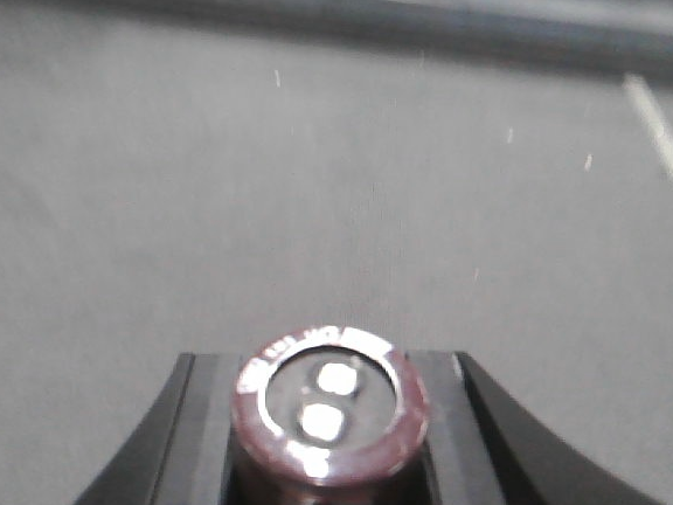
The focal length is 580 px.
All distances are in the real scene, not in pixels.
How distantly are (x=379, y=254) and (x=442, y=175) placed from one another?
159mm

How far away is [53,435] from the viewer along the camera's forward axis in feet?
1.37

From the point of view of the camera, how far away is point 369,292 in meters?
0.55

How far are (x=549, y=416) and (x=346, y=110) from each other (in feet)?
1.46

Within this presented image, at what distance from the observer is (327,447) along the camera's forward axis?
83mm

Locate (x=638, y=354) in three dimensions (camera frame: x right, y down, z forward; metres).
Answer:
(0.272, 0.092, 0.537)

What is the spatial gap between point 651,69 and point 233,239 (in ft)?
2.21

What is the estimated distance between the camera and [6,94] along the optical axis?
68.2 centimetres

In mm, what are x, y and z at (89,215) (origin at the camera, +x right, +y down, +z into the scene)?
(-244, -37, 567)

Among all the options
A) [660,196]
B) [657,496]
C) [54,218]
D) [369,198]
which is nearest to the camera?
[657,496]

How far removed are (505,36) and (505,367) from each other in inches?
21.21

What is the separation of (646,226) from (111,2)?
0.76 meters

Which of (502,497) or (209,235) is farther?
(209,235)

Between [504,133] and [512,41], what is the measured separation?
7.13 inches

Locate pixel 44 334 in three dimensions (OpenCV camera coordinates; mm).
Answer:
(-238, 67, 471)

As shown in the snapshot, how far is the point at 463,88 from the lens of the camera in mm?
818

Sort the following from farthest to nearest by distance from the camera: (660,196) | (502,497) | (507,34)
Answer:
(507,34)
(660,196)
(502,497)

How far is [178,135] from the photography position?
671 mm

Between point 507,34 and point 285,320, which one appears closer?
point 285,320

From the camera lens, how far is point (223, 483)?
0.256ft

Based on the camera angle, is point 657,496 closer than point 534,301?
Yes

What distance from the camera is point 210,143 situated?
2.194ft

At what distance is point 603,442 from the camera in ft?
1.55
